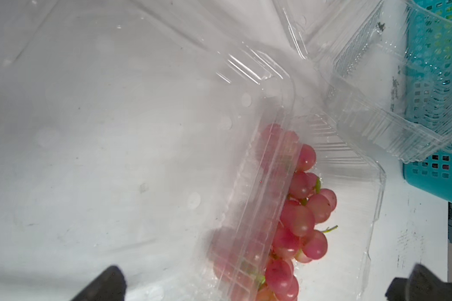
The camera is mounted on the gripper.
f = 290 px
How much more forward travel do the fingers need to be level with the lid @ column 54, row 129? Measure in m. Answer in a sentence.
The remaining forward travel before the fingers are even with the lid @ column 54, row 129 is 0.058 metres.
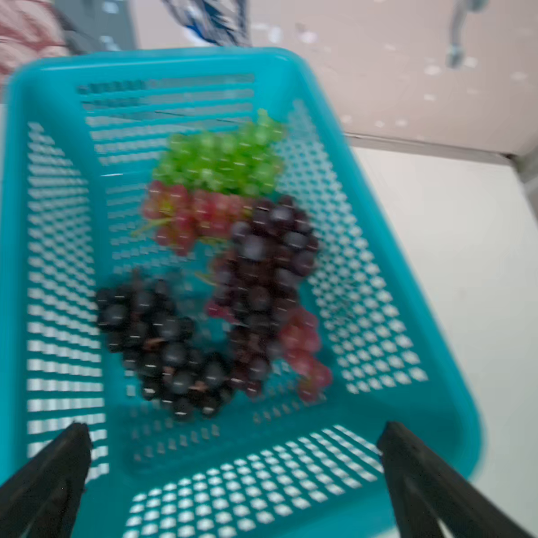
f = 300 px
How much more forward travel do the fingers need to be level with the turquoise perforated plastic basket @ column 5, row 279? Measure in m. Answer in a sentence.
The remaining forward travel before the fingers are even with the turquoise perforated plastic basket @ column 5, row 279 is 0.092 metres.
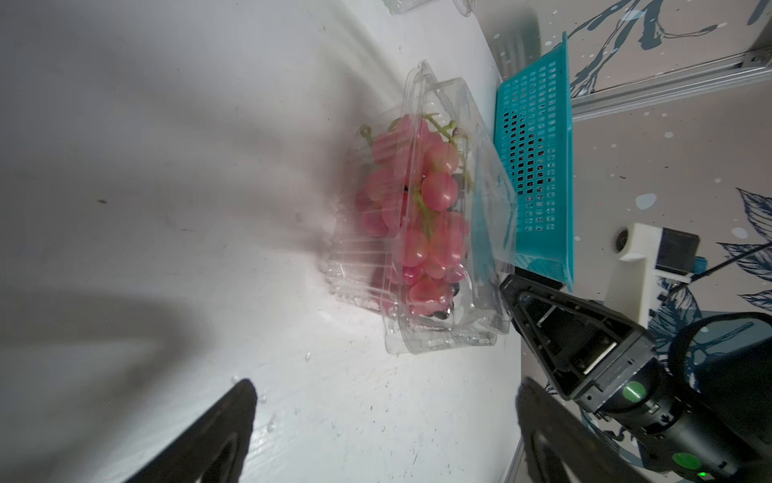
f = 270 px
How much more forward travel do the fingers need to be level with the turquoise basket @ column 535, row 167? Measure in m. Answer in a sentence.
The remaining forward travel before the fingers are even with the turquoise basket @ column 535, row 167 is 0.330 metres.
